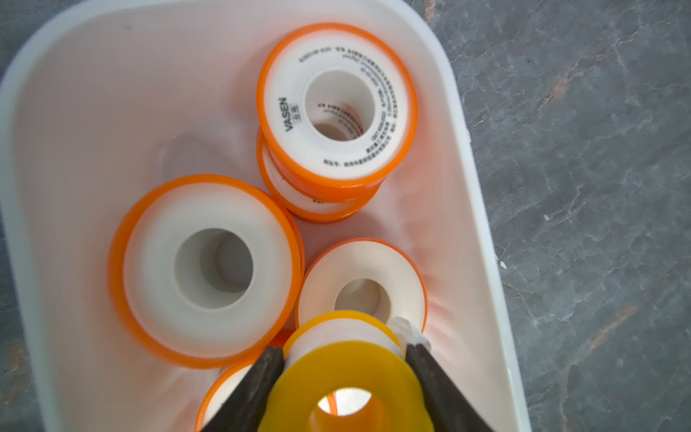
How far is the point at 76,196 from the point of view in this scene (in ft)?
0.31

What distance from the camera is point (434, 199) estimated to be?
0.12 m

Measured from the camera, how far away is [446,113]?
10.0 cm

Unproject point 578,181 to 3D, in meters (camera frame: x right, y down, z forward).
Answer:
(0.179, -0.026, 0.183)

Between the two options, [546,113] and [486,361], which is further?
[546,113]

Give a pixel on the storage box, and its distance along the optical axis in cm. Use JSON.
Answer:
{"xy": [112, 93], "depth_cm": 9.8}

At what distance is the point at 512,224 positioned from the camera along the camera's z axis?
175 millimetres

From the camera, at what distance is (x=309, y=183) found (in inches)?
3.97

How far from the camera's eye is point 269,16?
0.324 feet

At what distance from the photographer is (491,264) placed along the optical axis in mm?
98

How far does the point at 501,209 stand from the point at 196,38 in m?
0.20

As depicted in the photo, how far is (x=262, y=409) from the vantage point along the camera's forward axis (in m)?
0.07

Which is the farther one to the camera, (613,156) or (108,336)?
(613,156)

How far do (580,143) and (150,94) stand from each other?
0.917 feet

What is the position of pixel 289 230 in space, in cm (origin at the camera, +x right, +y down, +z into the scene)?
(-2.2, 0.5, 9.9)

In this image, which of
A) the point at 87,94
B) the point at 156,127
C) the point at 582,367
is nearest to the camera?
the point at 87,94

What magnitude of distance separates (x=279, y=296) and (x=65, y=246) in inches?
3.05

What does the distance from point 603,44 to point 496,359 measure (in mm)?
247
